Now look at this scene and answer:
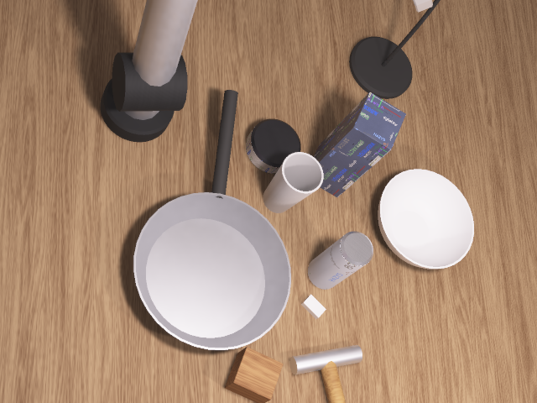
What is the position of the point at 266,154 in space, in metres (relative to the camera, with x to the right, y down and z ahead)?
(-0.003, -0.075, 1.462)

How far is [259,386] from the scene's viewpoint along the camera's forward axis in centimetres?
131.1

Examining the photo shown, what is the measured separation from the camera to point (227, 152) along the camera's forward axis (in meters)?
1.415

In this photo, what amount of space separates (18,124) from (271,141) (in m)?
0.389

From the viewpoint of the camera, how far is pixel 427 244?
1.541 m

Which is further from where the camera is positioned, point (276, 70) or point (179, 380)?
point (276, 70)

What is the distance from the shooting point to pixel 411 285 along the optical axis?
1508 millimetres

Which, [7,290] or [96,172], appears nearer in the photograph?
[7,290]

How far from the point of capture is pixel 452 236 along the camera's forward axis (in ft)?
5.045

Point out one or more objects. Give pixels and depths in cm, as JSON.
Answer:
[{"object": "bowl", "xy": [425, 219], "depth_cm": 155.8}, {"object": "block", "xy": [253, 375], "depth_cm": 131.4}]

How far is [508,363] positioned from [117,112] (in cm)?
74.9

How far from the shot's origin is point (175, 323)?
1344 millimetres

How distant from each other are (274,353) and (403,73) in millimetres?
567

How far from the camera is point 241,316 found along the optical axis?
1383 mm

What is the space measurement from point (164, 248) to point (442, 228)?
480mm

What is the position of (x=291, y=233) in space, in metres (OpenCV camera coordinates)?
(0.037, 0.051, 1.466)

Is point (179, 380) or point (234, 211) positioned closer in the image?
point (179, 380)

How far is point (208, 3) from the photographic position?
1.570 m
